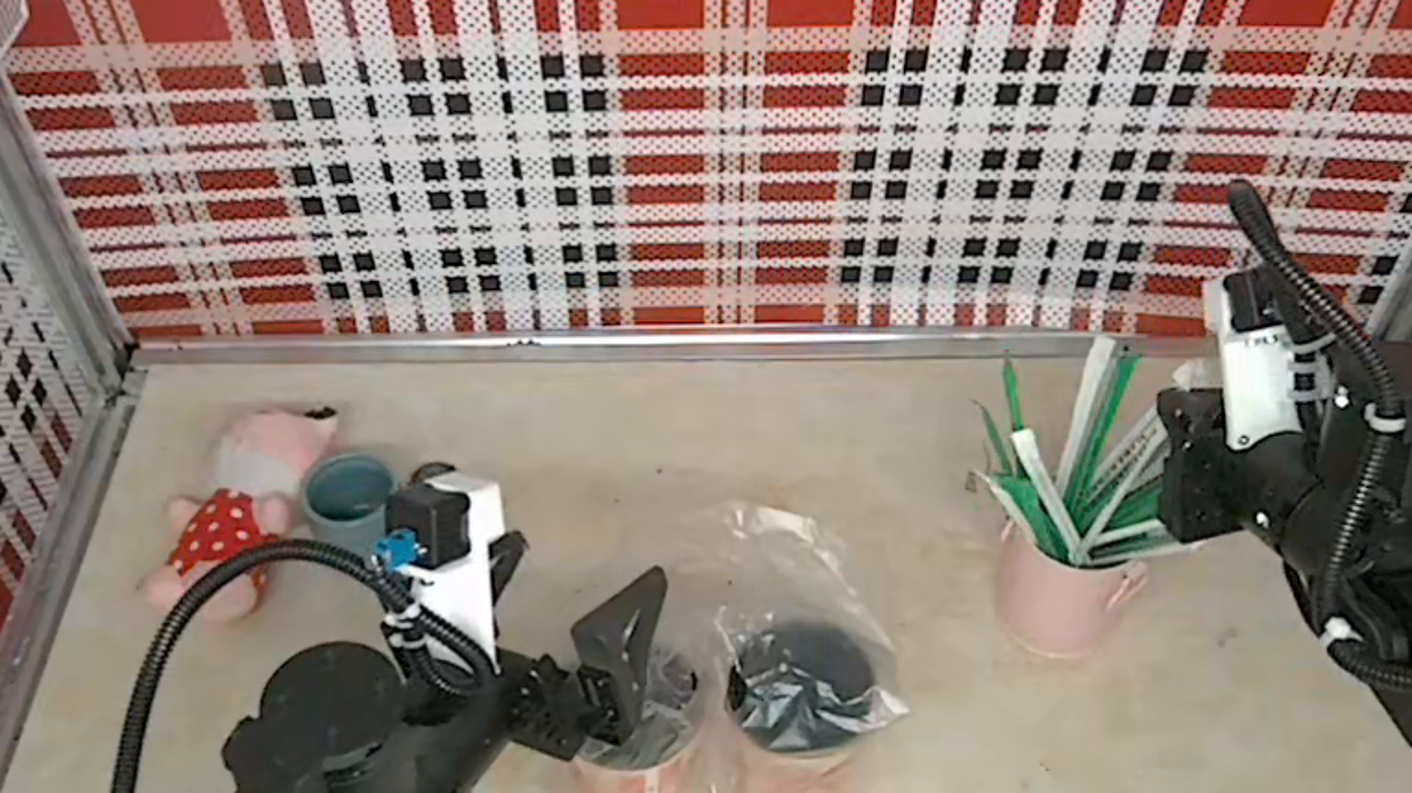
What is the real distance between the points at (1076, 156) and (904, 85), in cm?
17.2
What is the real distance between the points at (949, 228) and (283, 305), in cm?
61.3
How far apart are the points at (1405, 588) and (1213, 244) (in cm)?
69.4
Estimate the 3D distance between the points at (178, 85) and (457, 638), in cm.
67.0
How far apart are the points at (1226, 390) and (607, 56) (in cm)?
56.9
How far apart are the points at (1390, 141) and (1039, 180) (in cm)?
28.1
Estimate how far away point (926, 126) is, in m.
1.120
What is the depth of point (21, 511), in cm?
113.9
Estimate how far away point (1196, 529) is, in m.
0.733
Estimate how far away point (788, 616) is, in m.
0.798
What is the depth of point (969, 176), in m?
1.161
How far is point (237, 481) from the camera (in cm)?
105.2
